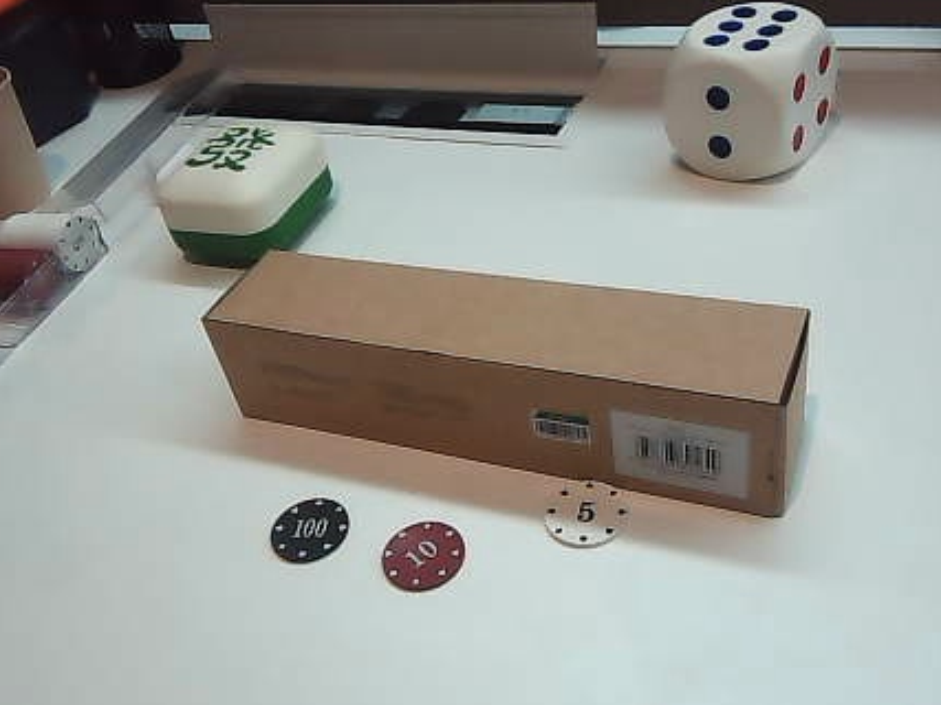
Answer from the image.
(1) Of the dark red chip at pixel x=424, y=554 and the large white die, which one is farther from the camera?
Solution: It's the large white die.
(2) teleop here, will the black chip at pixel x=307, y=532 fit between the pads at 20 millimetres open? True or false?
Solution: false
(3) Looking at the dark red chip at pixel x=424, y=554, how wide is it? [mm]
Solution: Just about 39 millimetres.
